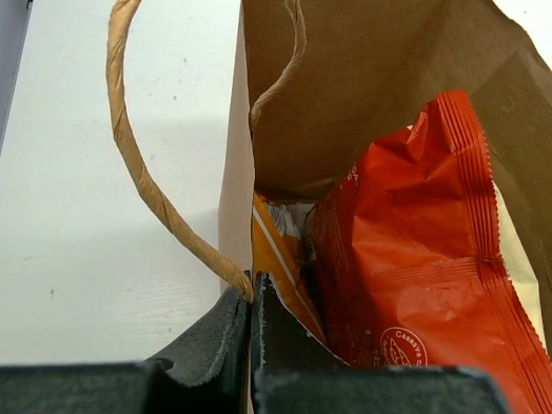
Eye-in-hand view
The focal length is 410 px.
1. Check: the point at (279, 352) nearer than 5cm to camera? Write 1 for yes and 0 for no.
0
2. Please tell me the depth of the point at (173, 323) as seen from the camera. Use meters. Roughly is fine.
Somewhere near 0.42m.
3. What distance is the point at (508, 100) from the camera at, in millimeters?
It's 208mm away.
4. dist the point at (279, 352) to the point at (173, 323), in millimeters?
370mm or so.
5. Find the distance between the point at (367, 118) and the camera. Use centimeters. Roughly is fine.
Its depth is about 30cm.
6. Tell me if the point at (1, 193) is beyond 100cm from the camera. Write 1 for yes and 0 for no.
0
